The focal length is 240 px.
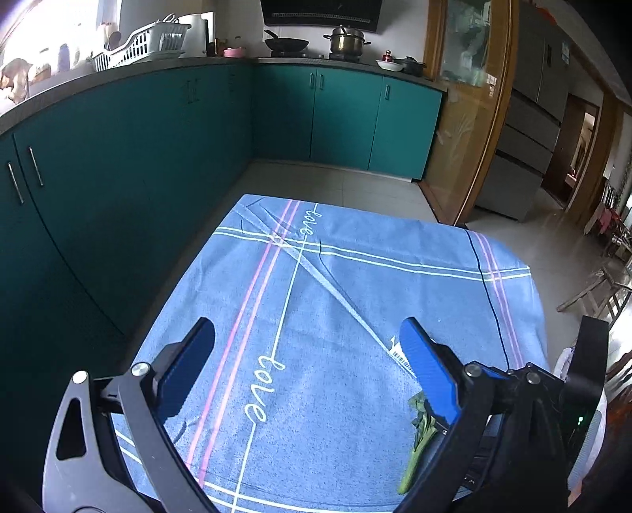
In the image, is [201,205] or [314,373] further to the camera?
[201,205]

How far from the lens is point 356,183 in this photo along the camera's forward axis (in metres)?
1.566

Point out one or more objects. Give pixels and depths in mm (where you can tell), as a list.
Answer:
- wooden-framed glass door (470, 118)
- box (399, 353)
- green vegetable stalk (418, 438): 155 mm

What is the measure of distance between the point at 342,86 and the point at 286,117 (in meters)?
0.429

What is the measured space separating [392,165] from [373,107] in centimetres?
44.9

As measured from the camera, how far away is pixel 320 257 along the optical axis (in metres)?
0.320

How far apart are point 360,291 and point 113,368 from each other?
83.3 centimetres

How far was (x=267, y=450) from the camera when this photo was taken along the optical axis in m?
0.150

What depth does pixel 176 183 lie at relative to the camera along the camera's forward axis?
823 mm

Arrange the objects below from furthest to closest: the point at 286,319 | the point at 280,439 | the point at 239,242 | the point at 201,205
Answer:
1. the point at 201,205
2. the point at 239,242
3. the point at 286,319
4. the point at 280,439

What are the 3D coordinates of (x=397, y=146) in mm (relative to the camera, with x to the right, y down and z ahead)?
(640, -751, 1498)

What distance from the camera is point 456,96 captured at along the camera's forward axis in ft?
3.423

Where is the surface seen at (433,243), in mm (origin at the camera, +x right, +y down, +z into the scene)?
(211, -18, 361)

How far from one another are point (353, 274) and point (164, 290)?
2.743 feet

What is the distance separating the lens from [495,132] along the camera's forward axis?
30.17 inches

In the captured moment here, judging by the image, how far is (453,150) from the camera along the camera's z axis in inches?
45.50

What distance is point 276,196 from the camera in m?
1.372

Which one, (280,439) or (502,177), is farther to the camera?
(502,177)
